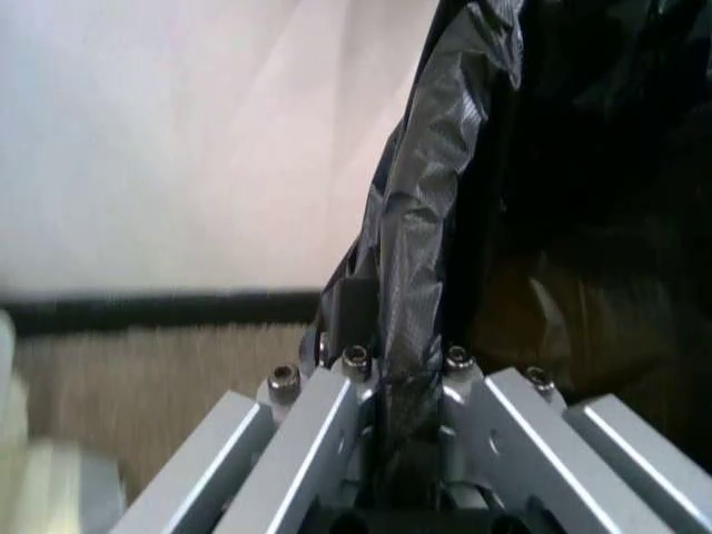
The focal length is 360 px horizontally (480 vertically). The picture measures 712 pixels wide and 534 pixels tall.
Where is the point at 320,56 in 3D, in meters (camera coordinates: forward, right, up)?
(0.354, -0.032, 0.158)

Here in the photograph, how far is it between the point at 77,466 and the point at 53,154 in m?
0.221

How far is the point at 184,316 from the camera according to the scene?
1.581ft

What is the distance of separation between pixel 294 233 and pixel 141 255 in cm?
18.0

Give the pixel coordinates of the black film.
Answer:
[428, 246]

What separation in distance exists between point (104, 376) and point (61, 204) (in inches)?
6.19

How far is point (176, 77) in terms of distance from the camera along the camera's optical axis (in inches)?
13.08

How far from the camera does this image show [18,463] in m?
0.327

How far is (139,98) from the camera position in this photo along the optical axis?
1.096 ft

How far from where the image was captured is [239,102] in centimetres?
35.9

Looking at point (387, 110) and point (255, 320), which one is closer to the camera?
point (387, 110)

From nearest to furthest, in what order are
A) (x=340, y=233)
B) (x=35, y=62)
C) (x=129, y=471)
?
(x=35, y=62) < (x=129, y=471) < (x=340, y=233)

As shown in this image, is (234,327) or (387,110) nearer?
(387,110)

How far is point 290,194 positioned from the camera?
431 millimetres

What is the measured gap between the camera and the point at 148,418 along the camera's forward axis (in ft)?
1.361

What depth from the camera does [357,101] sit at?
1.277ft

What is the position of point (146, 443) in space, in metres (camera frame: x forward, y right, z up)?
(0.399, -0.230, -0.143)

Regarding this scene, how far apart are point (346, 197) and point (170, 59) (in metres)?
0.216
